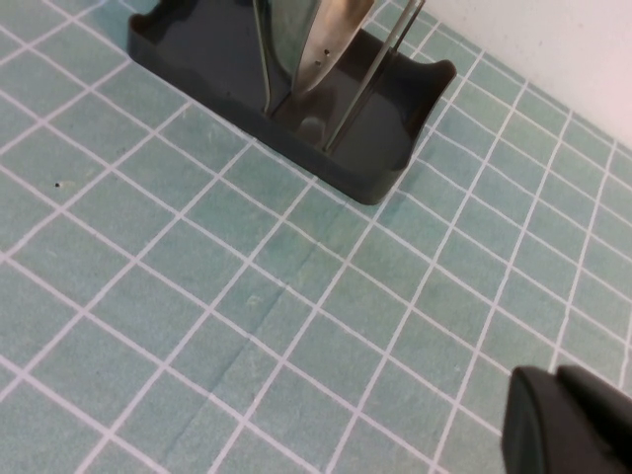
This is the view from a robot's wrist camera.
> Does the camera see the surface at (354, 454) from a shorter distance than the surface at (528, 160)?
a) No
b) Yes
b
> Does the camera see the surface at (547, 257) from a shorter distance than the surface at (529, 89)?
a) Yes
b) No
a
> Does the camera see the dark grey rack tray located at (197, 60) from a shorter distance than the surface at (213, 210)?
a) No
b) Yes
a
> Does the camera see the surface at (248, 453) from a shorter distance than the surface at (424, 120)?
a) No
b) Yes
b
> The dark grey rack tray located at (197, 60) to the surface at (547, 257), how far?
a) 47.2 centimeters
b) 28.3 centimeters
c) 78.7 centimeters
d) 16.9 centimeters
b
